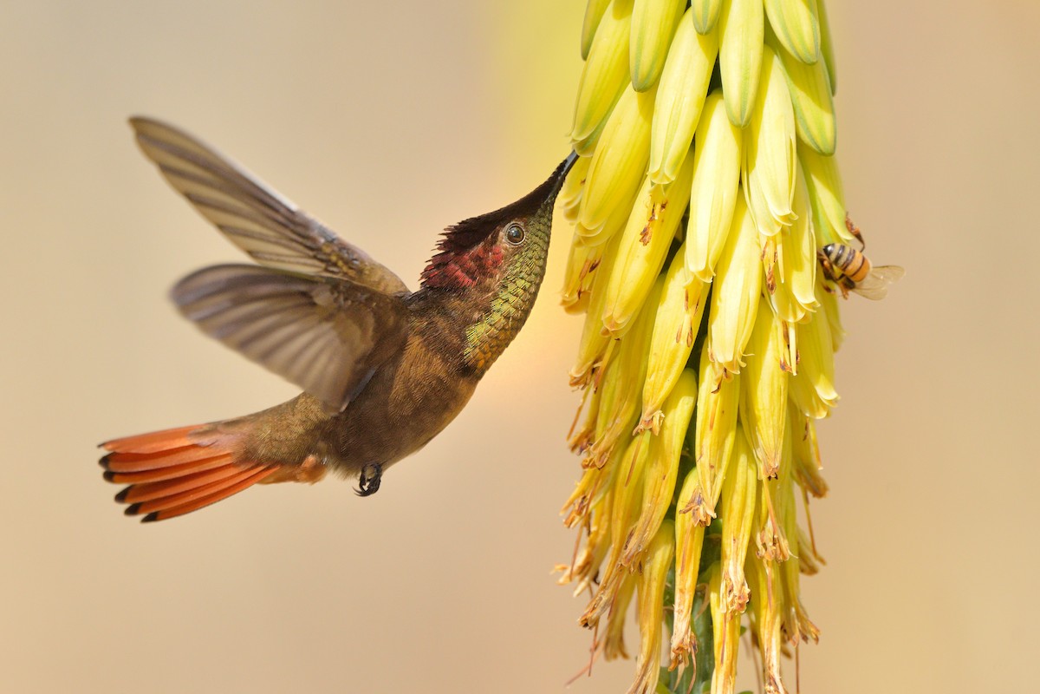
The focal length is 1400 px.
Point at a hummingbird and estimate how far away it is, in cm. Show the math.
Pixel: (328, 334)
Opposite edges: (100, 447), (549, 234)
Apparent span = sqrt((549 - 100)**2 + (447 - 234)**2) = 497 px
Physical span ~ 7.8 cm
Distance = focal length * physical span / apparent span = 1400 * 7.8 / 497 = 22.0 cm
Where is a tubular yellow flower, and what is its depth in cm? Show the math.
Pixel: (662, 466)
Opposite edges: (631, 564), (692, 370)
Apparent span = sqrt((692 - 631)**2 + (564 - 370)**2) = 203 px
Physical span ~ 2.9 cm
Distance = focal length * physical span / apparent span = 1400 * 2.9 / 203 = 20.0 cm
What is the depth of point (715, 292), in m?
0.196
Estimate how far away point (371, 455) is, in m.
0.232
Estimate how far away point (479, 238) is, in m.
0.219
